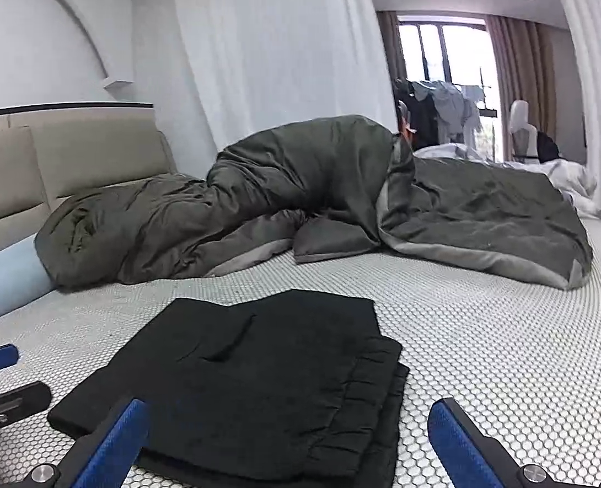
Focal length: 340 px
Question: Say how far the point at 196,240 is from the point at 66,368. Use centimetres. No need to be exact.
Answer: 45

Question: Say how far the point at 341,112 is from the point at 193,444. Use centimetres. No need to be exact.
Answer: 208

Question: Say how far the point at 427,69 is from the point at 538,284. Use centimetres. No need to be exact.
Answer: 453

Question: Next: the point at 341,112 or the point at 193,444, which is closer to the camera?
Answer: point at 193,444

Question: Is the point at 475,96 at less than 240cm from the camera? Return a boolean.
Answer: false

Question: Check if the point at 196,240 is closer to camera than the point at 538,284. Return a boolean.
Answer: false

